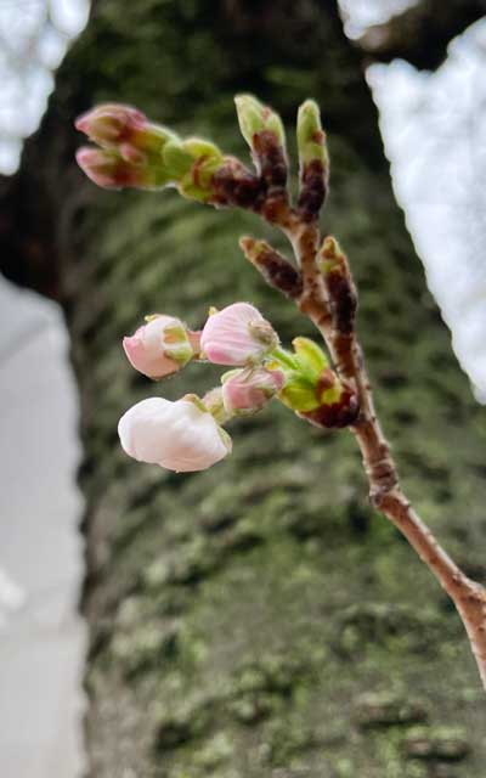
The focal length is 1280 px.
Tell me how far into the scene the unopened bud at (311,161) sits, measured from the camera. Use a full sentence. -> In camera coordinates, the unopened bud at (311,161) has a depth of 156 millimeters.
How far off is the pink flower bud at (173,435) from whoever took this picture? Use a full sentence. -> The distance between the lens and the pink flower bud at (173,435) is 134 millimeters.
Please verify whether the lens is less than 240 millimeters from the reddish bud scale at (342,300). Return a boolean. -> True
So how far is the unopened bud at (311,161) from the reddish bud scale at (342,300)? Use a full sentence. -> The segment joining the unopened bud at (311,161) and the reddish bud scale at (342,300) has a length of 20 millimeters.
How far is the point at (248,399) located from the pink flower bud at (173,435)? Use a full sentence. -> The distance from the point at (248,399) to the pink flower bud at (173,435) is 9 millimeters.
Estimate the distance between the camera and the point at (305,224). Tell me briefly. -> The point at (305,224) sits 156 millimeters from the camera.
